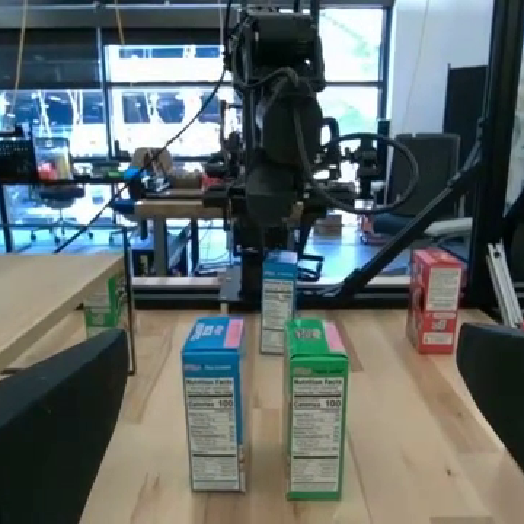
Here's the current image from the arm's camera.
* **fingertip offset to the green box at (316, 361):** Right: 4.0 centimeters, down: 12.6 centimeters, forward: 20.3 centimeters.
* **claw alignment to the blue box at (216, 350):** Left: 3.4 centimeters, down: 12.5 centimeters.
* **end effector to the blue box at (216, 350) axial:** 21.7 centimeters.
